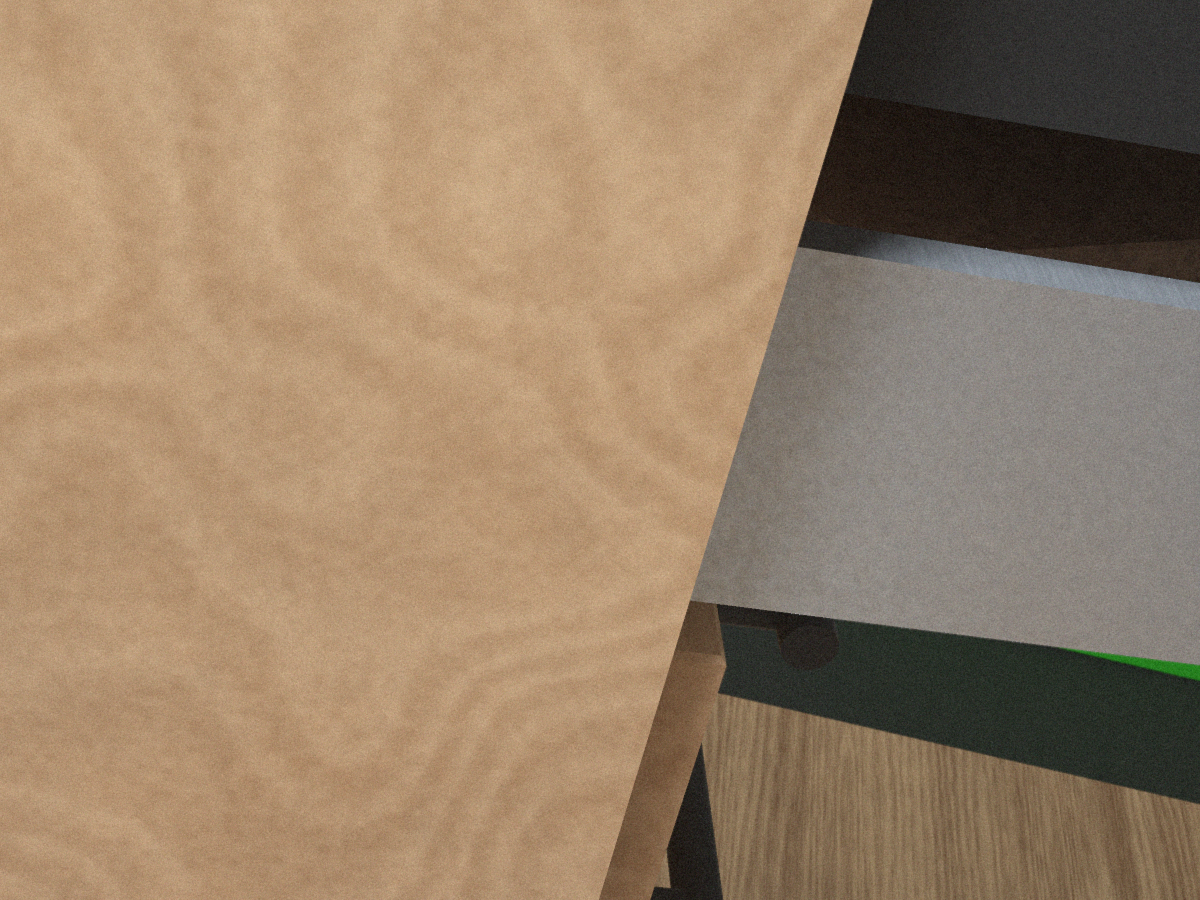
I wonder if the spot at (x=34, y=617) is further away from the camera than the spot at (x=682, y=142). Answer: yes
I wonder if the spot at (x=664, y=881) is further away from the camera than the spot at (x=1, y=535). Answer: yes
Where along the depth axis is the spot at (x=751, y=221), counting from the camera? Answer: Roughly 0.241 m from the viewpoint.
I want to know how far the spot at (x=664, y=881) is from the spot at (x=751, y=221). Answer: Straight line: 0.391 m.
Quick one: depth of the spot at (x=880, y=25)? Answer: That's 0.241 m.
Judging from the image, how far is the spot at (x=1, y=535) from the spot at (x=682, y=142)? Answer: About 0.106 m, straight-line.
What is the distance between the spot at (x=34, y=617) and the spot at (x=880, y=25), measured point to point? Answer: That's roughly 0.138 m.
